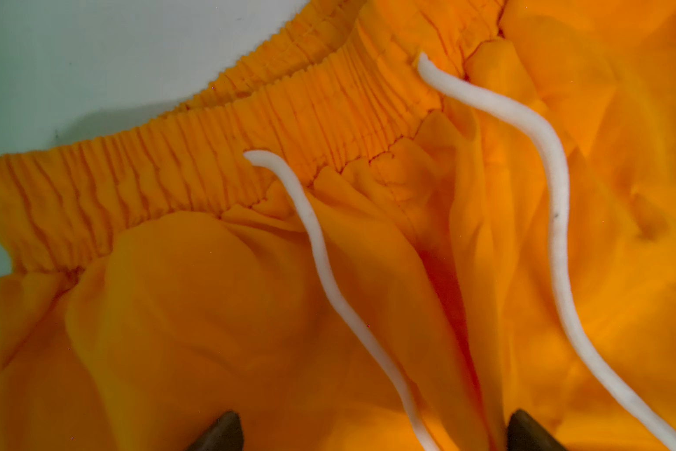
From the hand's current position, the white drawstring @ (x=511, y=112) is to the right.
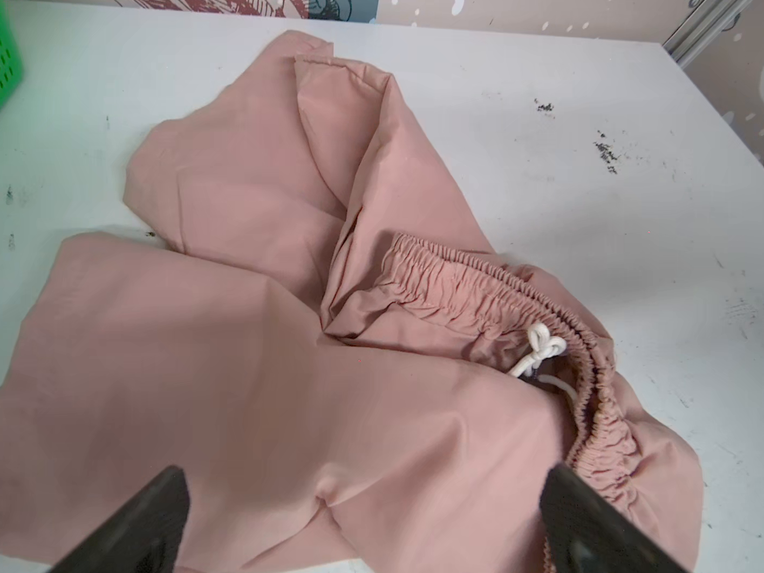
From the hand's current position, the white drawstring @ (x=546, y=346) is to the right.
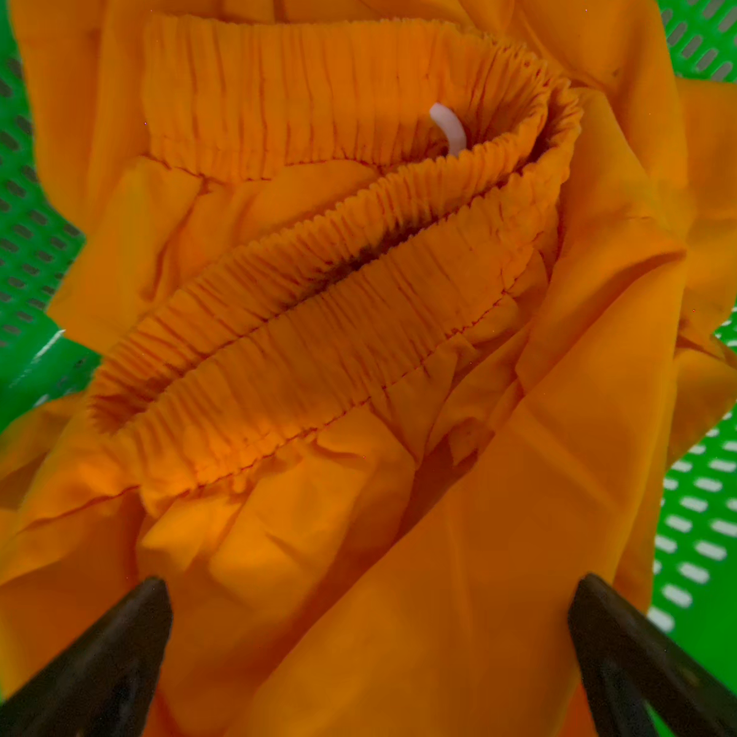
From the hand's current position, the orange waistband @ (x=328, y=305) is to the left.
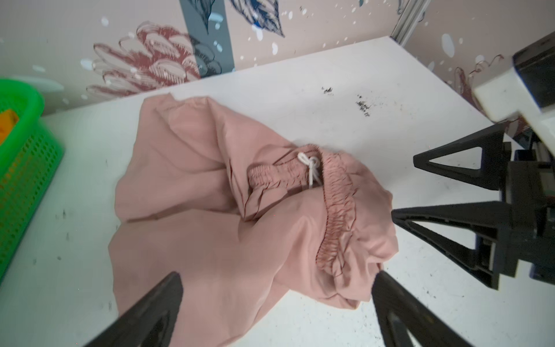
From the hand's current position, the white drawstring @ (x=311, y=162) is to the right.
